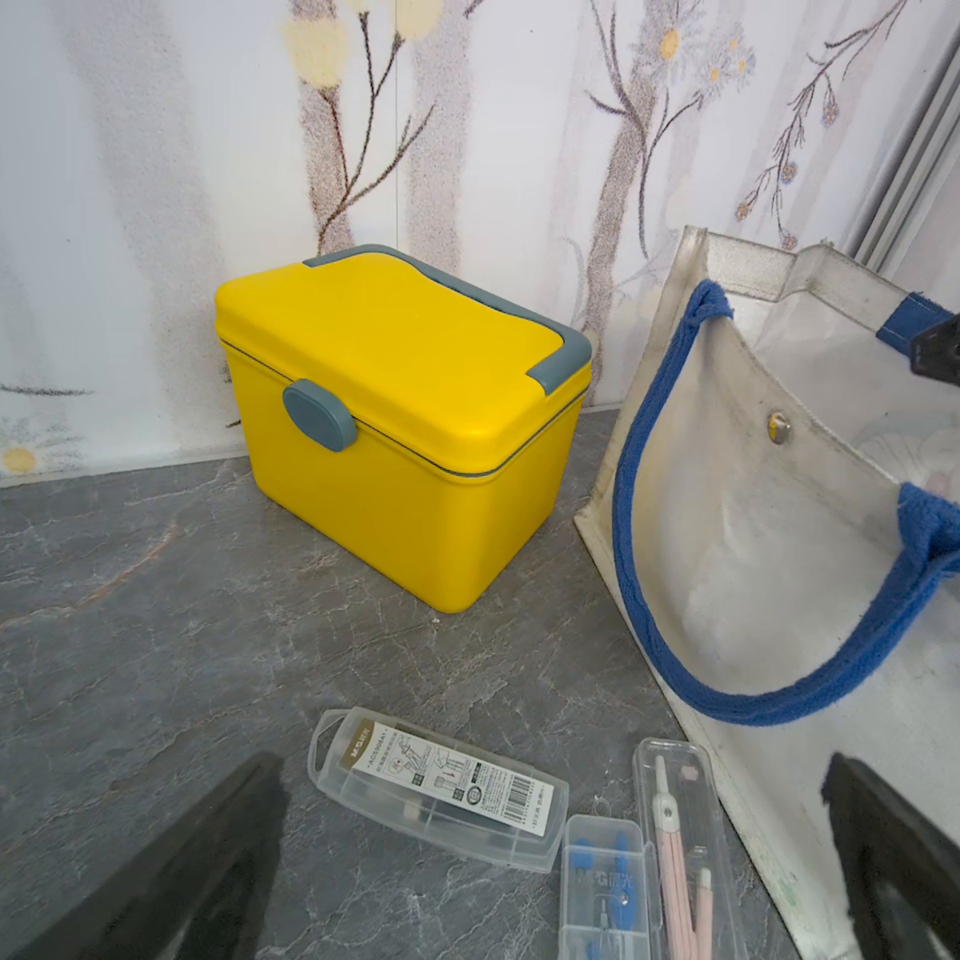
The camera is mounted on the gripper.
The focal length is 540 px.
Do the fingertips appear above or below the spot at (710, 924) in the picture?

In the picture, the fingertips are above the spot at (710, 924).

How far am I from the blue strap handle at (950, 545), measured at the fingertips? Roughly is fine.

That's about 14 cm.

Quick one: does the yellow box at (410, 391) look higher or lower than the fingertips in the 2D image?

The yellow box at (410, 391) is higher in the 2D image.

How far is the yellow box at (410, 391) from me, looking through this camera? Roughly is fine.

Close to 28 cm.

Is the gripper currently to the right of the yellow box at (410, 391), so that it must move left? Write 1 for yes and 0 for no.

1

